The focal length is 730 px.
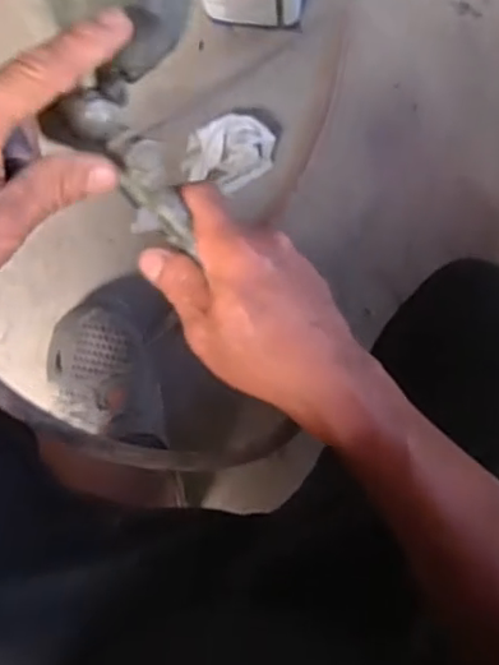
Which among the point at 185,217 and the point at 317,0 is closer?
the point at 185,217

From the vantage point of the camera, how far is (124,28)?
1.046 ft

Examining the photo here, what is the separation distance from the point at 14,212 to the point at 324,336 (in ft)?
0.511

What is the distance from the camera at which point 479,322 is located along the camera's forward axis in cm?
54.1

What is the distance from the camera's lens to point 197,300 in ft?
1.275

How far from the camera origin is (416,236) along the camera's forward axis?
0.774 m

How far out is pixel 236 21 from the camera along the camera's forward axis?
2.488 feet

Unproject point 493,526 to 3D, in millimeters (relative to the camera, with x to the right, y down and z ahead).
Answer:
(129, 102, 372)

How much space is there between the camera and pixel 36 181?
0.330 m

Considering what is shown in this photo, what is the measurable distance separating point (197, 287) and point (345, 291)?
0.415 meters

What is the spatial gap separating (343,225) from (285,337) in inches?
17.46

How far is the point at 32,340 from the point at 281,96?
37.6 cm

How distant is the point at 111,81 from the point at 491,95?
0.524 meters

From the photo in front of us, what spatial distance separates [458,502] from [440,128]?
54.1 cm

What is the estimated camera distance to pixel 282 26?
2.537ft

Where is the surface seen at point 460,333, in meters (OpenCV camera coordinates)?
(0.165, 0.001, 0.550)

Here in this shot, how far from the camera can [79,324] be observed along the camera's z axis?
76.1 centimetres

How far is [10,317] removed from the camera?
804 mm

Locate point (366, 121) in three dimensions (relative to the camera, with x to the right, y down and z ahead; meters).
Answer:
(0.132, -0.236, 0.794)
